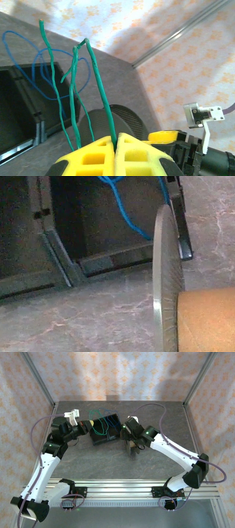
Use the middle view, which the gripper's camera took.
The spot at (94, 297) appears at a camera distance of 33.9 cm.
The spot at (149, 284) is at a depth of 32.6 cm.
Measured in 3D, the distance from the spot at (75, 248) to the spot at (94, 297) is 5.7 cm.
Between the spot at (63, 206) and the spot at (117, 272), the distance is 8.3 cm.
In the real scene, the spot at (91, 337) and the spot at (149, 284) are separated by 8.1 cm, point to point.
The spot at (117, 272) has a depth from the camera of 30.7 cm.
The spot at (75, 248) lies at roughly 32.1 cm from the camera.
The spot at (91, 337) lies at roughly 32.7 cm from the camera.
